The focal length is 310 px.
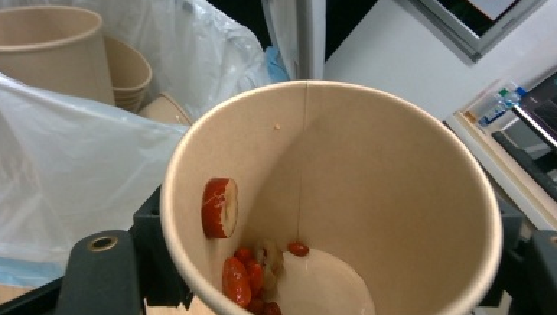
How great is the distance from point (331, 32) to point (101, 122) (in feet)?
4.84

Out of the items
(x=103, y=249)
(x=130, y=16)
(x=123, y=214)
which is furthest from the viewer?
(x=130, y=16)

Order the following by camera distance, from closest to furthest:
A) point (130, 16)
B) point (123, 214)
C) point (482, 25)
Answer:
1. point (123, 214)
2. point (130, 16)
3. point (482, 25)

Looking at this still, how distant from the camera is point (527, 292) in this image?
63 millimetres

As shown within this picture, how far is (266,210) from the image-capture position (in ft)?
0.44

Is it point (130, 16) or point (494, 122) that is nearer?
point (130, 16)

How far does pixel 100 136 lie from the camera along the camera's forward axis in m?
0.15

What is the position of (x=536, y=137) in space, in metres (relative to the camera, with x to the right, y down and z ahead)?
(1.340, -0.102, 1.588)

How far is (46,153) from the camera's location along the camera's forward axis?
0.482 ft

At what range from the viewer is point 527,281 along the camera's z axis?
0.06 meters

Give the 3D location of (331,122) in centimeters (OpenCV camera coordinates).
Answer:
(1.9, -1.2, 11.0)

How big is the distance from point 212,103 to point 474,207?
0.26m

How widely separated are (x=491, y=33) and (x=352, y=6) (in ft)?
1.86

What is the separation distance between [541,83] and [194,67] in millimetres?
1716

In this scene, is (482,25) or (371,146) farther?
(482,25)

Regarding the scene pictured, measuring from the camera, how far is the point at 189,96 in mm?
319

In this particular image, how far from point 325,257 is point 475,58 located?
1405 millimetres

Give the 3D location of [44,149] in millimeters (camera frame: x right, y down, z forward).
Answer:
(-108, -4, 146)

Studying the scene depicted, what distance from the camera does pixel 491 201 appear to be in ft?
0.23

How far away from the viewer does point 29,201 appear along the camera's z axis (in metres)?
0.16

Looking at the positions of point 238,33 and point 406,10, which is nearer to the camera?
point 238,33

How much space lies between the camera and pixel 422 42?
1394 millimetres

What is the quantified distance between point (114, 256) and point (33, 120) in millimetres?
114
